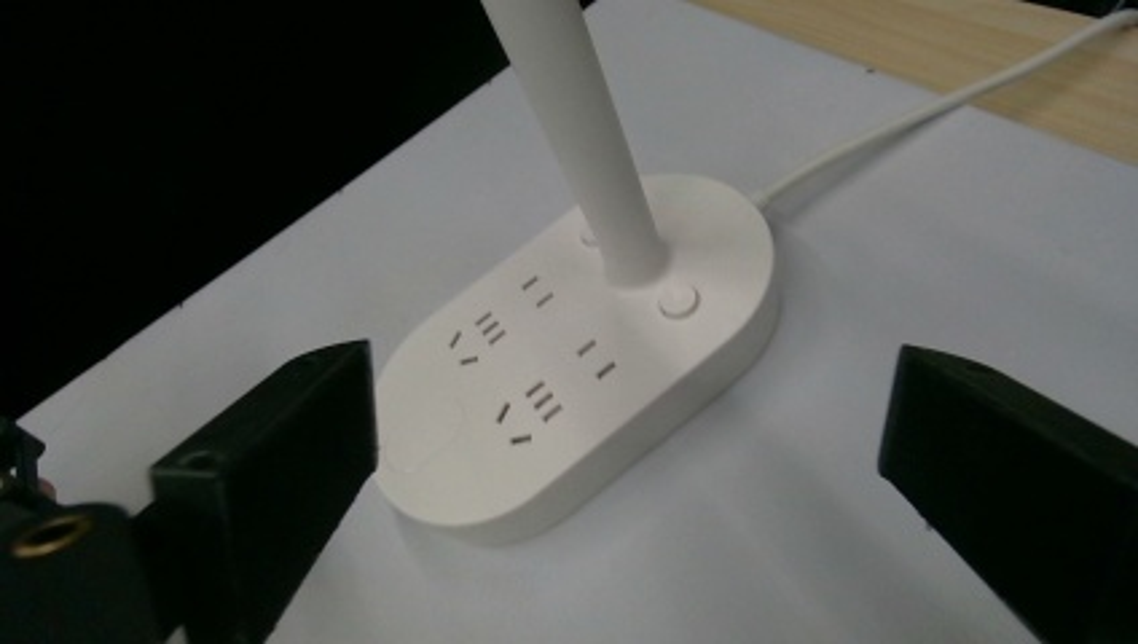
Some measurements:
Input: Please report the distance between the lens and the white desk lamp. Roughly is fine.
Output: about 22cm
